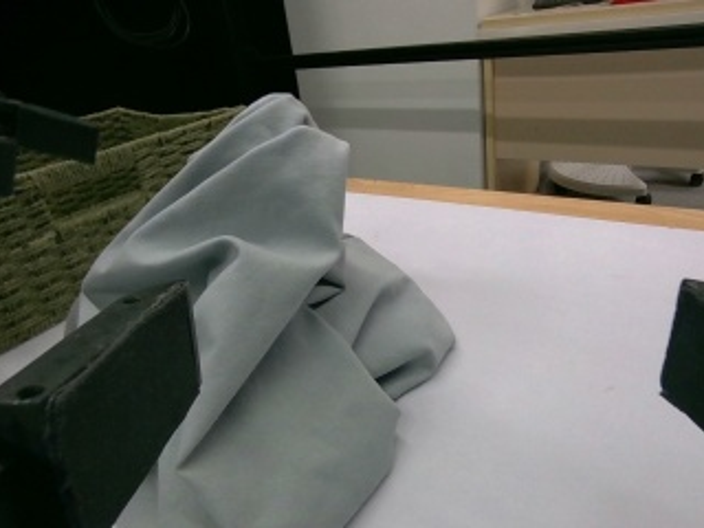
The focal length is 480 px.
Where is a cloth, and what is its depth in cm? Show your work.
Pixel: (324, 335)
Opposite edges: (124, 231), (381, 477)
Span in the image = sqrt((381 - 124)**2 + (477 - 231)**2) = 356 px
True span ~ 17.2 cm
Distance from the camera = focal length * true span / span in the image = 480 * 17.2 / 356 = 23.2 cm
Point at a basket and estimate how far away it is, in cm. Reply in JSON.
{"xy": [12, 247], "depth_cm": 35.9}
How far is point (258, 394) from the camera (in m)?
0.22
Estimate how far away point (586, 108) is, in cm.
141.0
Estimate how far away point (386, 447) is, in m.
0.23
